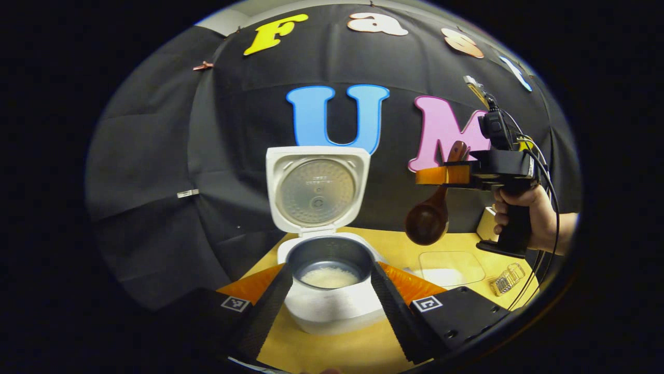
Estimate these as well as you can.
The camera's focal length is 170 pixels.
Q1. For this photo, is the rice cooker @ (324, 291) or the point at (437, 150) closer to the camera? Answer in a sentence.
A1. Weighing the rice cooker @ (324, 291) against the point at (437, 150) for camera distance, the nearer is the rice cooker @ (324, 291).

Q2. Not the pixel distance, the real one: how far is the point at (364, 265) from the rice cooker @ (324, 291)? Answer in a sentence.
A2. Going straight from the point at (364, 265) to the rice cooker @ (324, 291) covers 206 mm.

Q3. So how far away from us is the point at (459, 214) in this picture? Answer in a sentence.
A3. In this image, the depth of the point at (459, 214) is roughly 578 mm.

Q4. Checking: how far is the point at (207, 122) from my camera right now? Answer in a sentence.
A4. The range from the camera to the point at (207, 122) is 509 mm.

